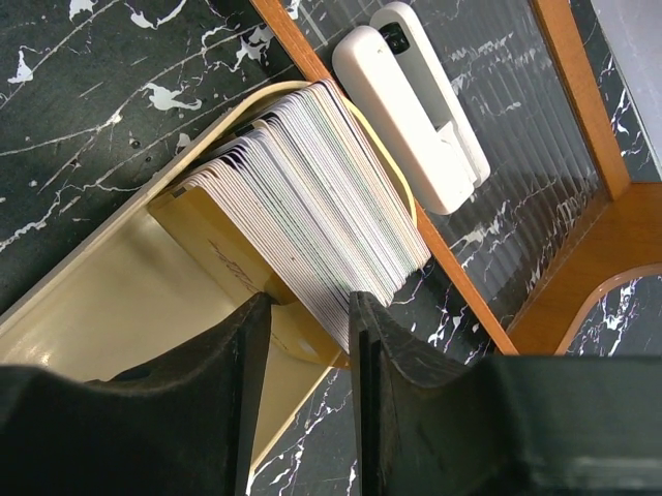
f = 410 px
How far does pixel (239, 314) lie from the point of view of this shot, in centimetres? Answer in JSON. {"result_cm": 11.5}
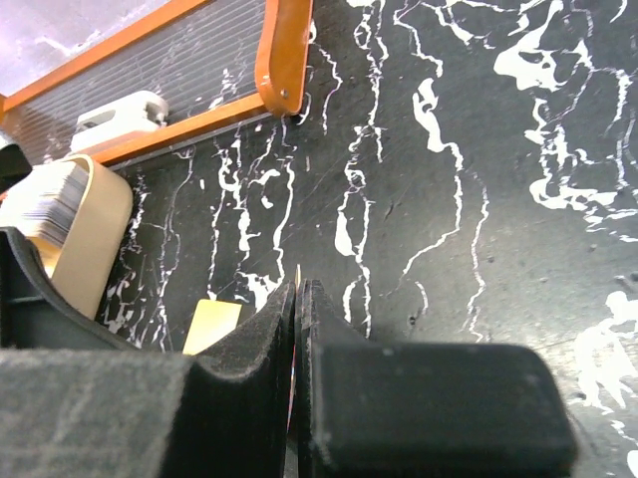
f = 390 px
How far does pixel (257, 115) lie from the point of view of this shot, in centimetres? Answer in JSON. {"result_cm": 28.6}
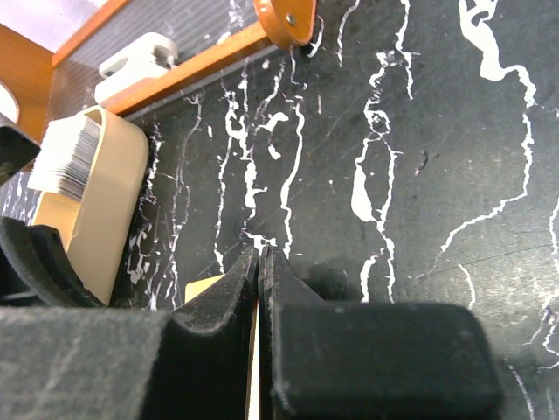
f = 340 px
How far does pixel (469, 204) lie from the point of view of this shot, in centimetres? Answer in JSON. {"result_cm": 12.4}
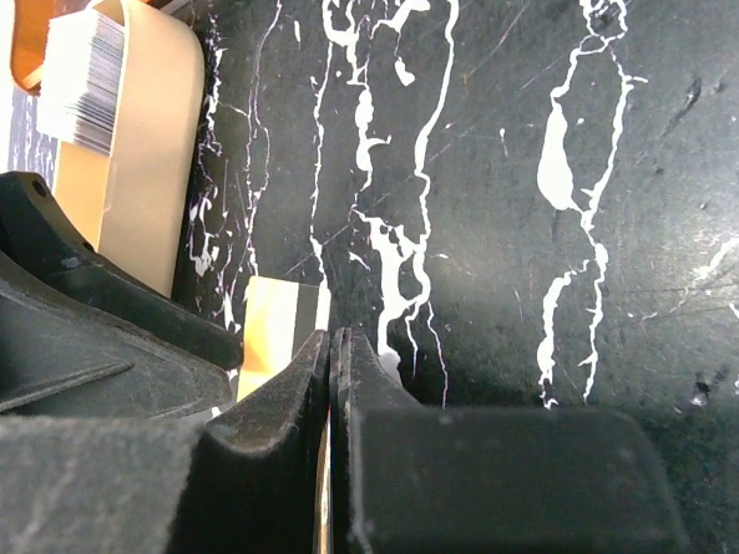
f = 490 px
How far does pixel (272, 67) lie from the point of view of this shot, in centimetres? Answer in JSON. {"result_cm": 21.4}
